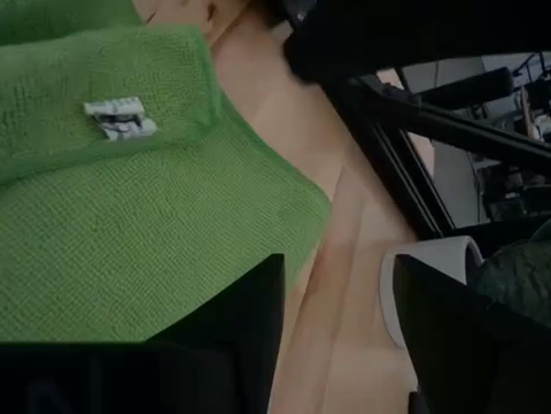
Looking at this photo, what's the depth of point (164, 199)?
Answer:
16.8 centimeters
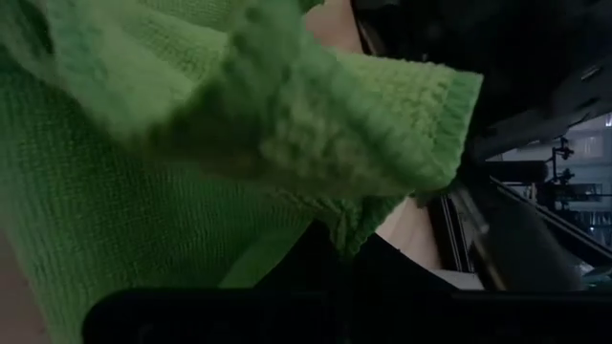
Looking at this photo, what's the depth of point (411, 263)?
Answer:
6.8 centimeters
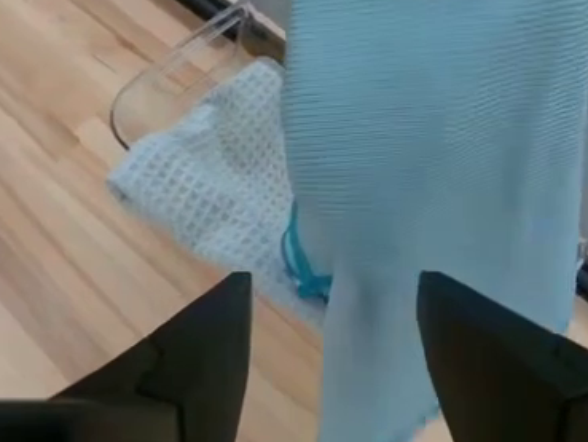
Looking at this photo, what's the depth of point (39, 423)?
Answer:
3.5 centimeters
